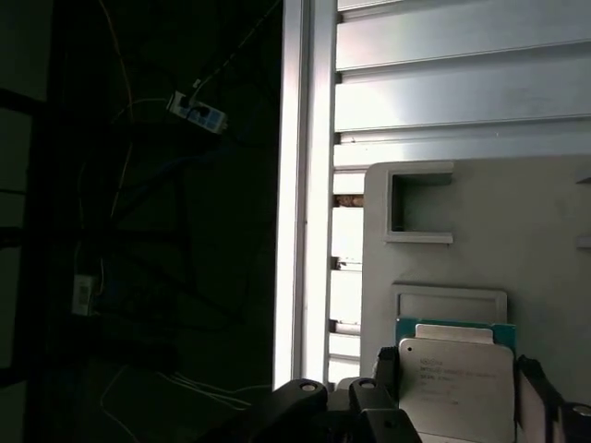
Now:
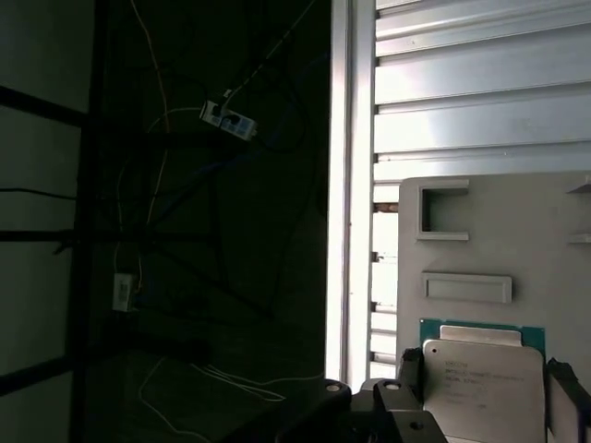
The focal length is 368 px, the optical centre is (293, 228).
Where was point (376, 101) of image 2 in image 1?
[338, 67]
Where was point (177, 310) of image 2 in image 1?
[142, 314]
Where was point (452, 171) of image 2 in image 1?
[431, 154]
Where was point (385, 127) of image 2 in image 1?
[349, 100]
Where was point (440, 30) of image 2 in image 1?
out of view
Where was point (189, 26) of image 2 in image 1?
[156, 11]
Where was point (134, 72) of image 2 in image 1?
[97, 59]
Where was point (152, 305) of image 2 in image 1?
[115, 309]
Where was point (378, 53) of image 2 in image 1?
[340, 8]
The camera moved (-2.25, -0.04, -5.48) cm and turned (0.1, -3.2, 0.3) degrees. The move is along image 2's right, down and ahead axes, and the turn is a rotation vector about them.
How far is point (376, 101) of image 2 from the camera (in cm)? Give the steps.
Match in image 1: (338, 67)
Lens distortion: small
Without the rotation = (338, 67) rotated by (-0.1, 3.2, -0.3) degrees = (358, 66)
Disparity in y = 66 − 101 = -35 px
Pixels from centre = 66 − 228 = -162 px
Depth = (focal length × move down − pixels from centre × move ahead) ÷ disparity = (368 × (-0.04) − (-162) × (-5.48)) ÷ (-35) = (-14.72 − 887.76) ÷ (-35) = -902.48 ÷ (-35) = 25.8 cm
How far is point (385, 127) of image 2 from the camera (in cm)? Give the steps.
Match in image 1: (349, 100)
Lens distortion: small
Without the rotation = (349, 100) rotated by (-0.1, 3.2, -0.3) degrees = (370, 99)
Disparity in y = 99 − 127 = -28 px
Pixels from centre = 99 − 228 = -129 px
Depth = (focal length × move down − pixels from centre × move ahead) ÷ disparity = (368 × (-0.04) − (-129) × (-5.48)) ÷ (-28) = (-14.72 − 706.92) ÷ (-28) = -721.64 ÷ (-28) = 25.8 cm
